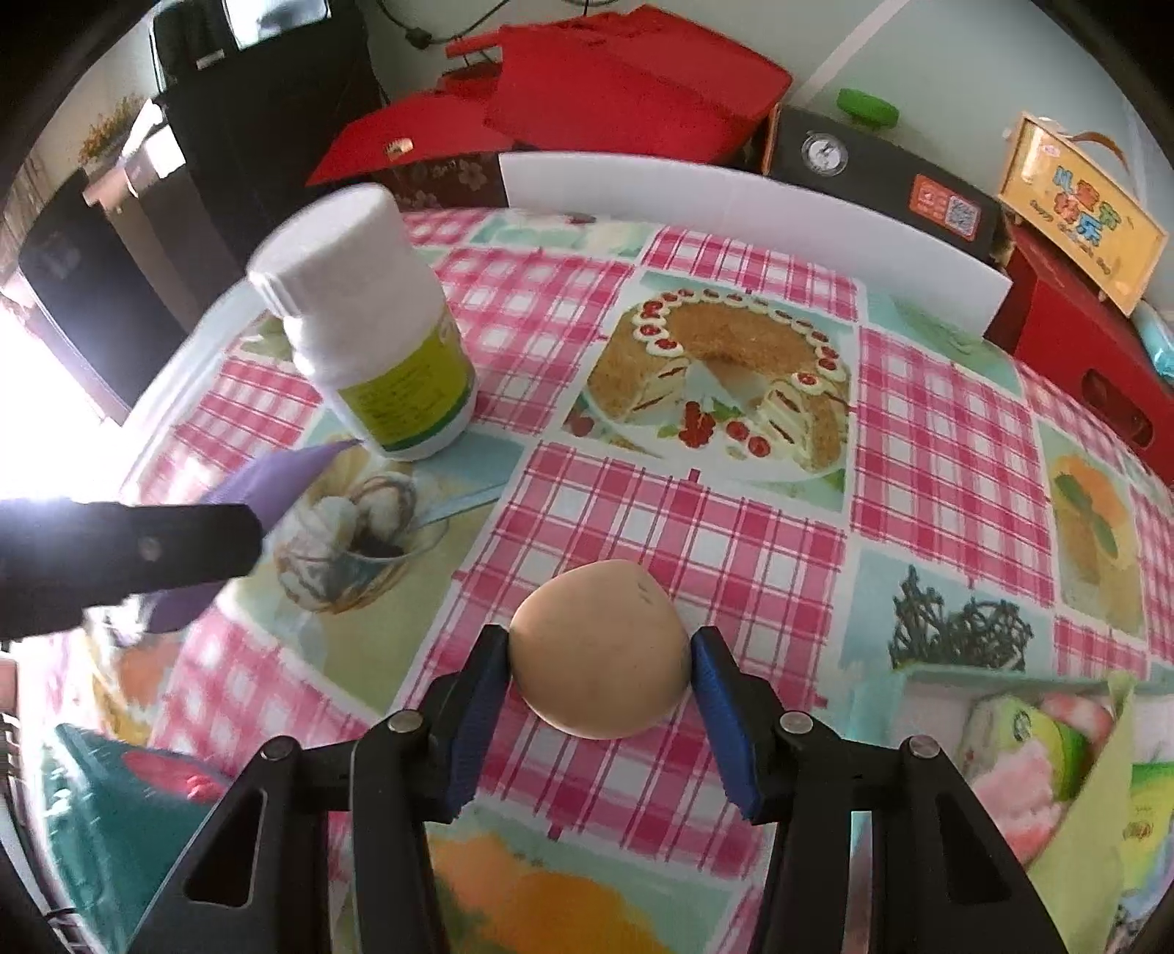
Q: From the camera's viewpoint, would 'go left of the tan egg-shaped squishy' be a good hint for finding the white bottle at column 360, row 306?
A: yes
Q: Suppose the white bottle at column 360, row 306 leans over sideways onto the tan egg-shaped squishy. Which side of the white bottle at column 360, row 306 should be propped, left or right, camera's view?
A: right
